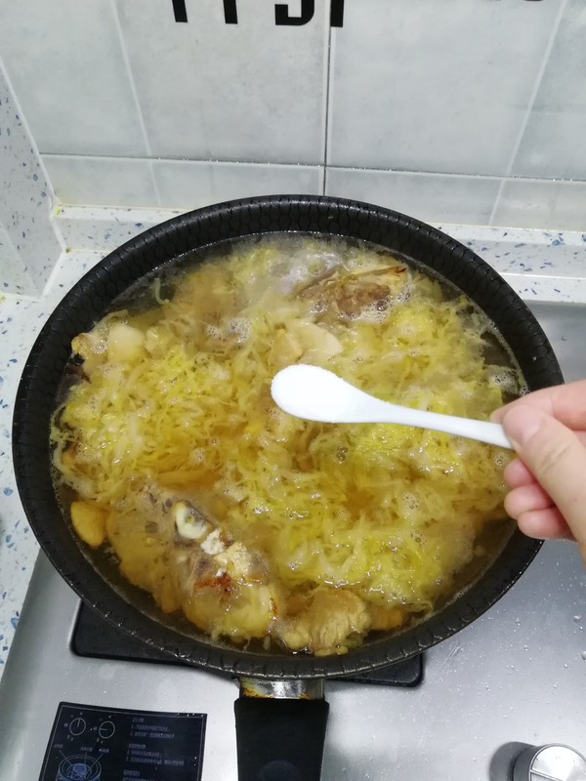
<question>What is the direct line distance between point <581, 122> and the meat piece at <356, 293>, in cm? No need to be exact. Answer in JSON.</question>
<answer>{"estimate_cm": 17}</answer>
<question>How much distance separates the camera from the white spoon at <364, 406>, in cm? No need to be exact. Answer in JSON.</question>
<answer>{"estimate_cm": 46}</answer>
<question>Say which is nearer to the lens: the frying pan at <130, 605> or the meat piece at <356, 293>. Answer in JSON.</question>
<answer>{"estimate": "frying pan"}</answer>
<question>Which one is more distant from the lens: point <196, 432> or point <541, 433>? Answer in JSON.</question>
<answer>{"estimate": "point <196, 432>"}</answer>
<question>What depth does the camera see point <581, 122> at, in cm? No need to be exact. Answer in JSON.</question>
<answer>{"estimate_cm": 54}</answer>
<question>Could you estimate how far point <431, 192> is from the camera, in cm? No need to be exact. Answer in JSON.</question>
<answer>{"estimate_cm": 60}</answer>
